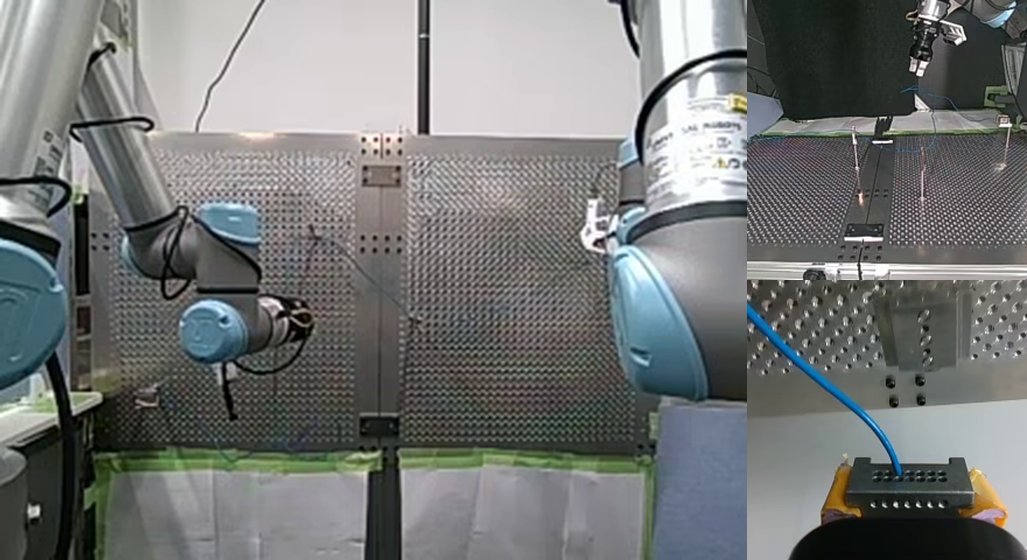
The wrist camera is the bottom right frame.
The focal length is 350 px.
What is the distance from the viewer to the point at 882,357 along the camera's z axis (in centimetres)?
33.0

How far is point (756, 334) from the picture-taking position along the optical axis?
1.019 feet

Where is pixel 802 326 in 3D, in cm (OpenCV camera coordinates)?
(-7.2, -8.0, 30.7)

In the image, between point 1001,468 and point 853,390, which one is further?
point 1001,468

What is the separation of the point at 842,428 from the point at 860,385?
0.572m

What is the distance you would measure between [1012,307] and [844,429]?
67.4 centimetres

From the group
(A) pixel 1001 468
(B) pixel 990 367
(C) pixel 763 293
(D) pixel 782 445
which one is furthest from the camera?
(D) pixel 782 445

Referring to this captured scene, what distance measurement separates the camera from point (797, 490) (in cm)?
82.8

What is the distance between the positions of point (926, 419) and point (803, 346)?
1.941 feet

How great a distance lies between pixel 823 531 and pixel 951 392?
0.300m

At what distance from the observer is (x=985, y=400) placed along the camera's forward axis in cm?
38.0

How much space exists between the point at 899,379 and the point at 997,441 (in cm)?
54.7

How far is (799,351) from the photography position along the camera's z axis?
32.6cm

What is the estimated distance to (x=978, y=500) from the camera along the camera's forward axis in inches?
4.78

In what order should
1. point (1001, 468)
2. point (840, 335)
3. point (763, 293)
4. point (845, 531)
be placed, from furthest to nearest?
point (1001, 468), point (840, 335), point (763, 293), point (845, 531)

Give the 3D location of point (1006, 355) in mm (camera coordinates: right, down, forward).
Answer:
(113, -61, 329)

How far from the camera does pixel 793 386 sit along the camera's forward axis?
14.27 inches

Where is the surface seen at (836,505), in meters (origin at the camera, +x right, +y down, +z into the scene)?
(-0.018, 0.030, 0.123)

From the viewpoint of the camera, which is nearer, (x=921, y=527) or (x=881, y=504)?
(x=921, y=527)

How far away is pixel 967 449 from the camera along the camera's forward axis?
0.827 meters

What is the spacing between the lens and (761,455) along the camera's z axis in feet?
2.941

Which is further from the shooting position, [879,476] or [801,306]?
[801,306]
